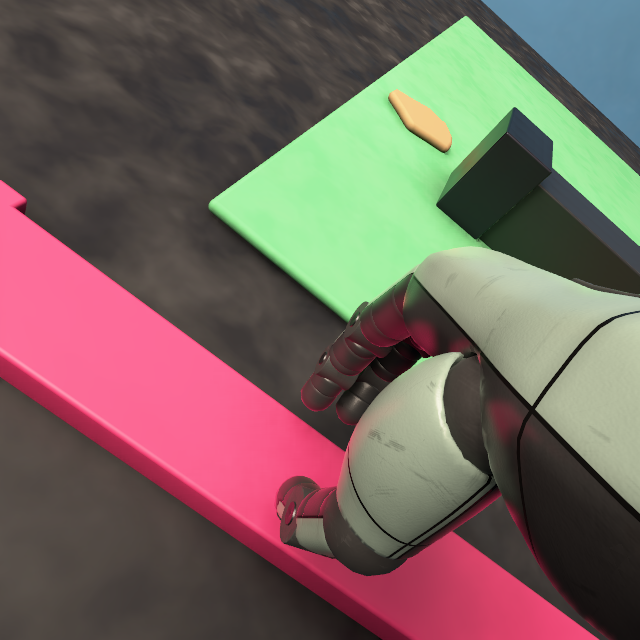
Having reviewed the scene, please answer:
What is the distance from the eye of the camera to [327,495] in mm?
129

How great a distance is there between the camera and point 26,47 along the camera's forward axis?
11.34 inches

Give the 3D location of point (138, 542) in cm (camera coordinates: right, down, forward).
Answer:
(-6.6, 8.1, 17.7)

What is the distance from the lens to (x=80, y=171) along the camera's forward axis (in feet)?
0.85

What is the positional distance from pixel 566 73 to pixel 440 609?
2.01 metres

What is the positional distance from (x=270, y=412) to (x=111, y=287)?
0.285 ft

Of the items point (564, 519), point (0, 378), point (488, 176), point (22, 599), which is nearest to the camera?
point (564, 519)

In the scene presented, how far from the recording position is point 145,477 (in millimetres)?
191

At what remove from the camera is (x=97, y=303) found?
20.1cm

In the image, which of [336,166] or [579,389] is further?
[336,166]

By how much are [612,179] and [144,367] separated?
1.00m

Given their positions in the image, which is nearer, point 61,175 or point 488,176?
point 61,175

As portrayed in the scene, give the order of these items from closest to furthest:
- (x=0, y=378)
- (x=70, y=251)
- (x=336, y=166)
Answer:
(x=0, y=378) → (x=70, y=251) → (x=336, y=166)

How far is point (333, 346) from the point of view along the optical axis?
0.623ft

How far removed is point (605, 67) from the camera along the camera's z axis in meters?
1.69

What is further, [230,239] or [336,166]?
[336,166]

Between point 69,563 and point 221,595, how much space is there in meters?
0.06

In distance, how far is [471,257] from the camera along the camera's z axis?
11.8 cm

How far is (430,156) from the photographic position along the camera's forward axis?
503 millimetres

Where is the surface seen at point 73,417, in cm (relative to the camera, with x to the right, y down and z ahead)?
(-9.1, 3.6, 18.0)

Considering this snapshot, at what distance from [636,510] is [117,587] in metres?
0.17

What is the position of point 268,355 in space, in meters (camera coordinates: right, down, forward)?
(-0.027, 0.019, 0.257)

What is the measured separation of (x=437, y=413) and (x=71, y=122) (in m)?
0.28
